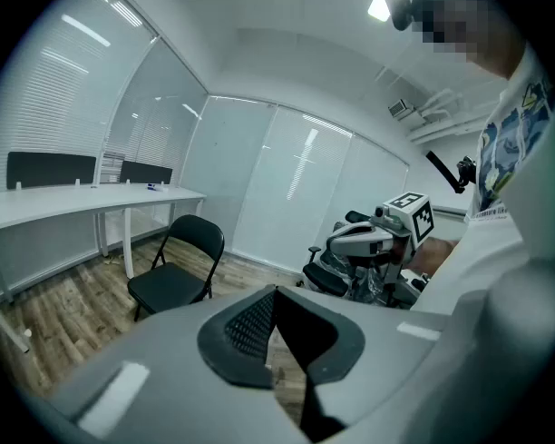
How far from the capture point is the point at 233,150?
5.835 ft

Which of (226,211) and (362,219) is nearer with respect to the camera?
(362,219)

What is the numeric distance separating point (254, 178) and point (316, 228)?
1148mm

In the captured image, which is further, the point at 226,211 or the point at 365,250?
the point at 226,211

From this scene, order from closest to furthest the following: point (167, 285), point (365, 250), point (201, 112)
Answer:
point (365, 250), point (167, 285), point (201, 112)

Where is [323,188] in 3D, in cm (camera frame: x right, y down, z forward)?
(64.6, -47.3, 185.2)

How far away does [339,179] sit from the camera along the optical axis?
1821 mm

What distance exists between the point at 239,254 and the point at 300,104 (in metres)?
2.45

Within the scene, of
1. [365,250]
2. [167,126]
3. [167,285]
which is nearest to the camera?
[365,250]

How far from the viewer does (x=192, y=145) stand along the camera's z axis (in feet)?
5.80

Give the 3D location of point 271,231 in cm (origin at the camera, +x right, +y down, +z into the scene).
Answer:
(-8.6, 13.3, 198.4)

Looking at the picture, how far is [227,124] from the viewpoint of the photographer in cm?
170.5

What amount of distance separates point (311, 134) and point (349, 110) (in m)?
0.79

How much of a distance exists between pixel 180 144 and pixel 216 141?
54.2 cm

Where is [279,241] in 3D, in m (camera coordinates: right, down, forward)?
(0.034, 0.283, 2.009)

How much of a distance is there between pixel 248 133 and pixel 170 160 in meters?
1.18

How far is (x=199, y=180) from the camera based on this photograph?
6.126 feet

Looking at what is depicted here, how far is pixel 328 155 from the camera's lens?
176.6cm

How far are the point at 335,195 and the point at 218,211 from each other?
174.4cm

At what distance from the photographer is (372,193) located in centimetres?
183.5

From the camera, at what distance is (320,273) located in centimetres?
135.6

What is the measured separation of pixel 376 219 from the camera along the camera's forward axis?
9.14 inches

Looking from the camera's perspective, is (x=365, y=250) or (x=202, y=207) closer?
(x=365, y=250)
